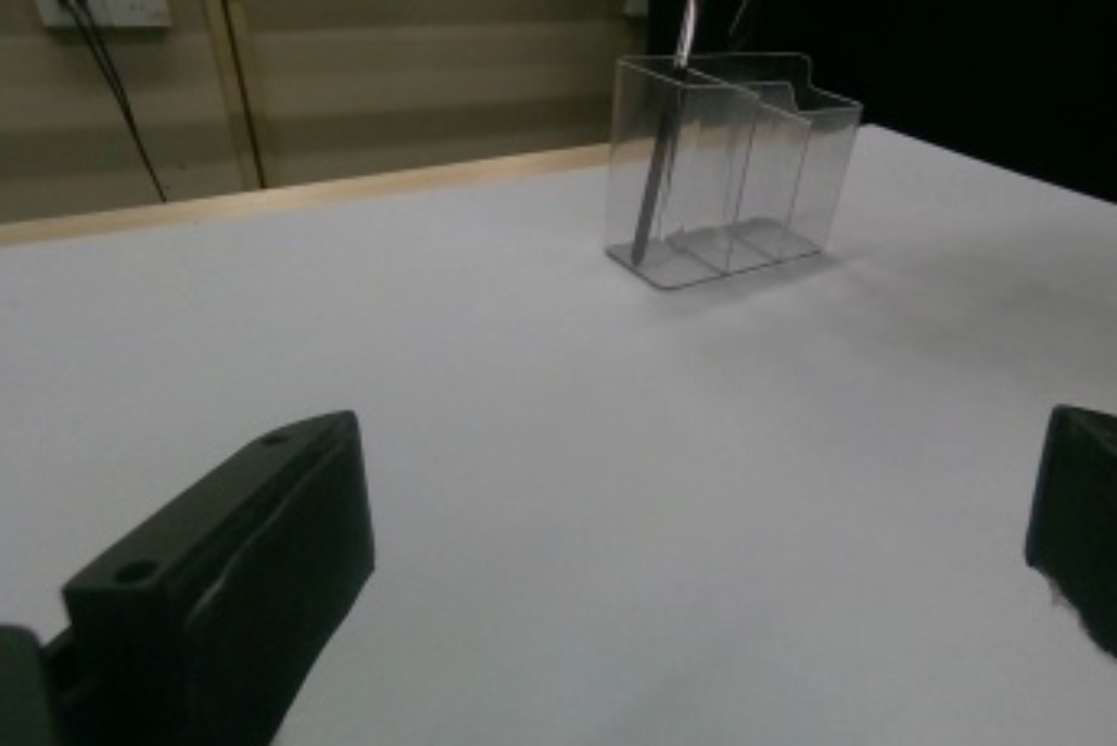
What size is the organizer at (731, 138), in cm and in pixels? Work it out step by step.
Physical size ≈ 13.1 cm
Edges: (610, 171), (845, 171)
Apparent size = 845 - 610 = 235 px
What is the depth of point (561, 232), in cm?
41.3
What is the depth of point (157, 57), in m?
1.187
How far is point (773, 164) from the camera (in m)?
0.355
